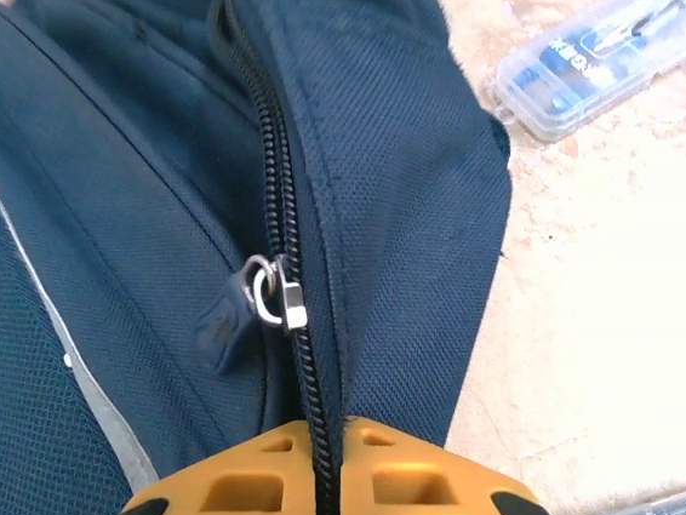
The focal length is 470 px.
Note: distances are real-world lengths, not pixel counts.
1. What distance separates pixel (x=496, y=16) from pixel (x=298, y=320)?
Approximately 22.3 centimetres
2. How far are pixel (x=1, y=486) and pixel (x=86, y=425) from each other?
Approximately 2.9 centimetres
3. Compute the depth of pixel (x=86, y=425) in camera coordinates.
Approximately 12.3 centimetres
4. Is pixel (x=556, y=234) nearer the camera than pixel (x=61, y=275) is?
No
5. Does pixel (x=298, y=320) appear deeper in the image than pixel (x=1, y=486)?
No
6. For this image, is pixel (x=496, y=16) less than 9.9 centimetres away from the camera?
No
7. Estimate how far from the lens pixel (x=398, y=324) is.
Approximately 10.4 centimetres
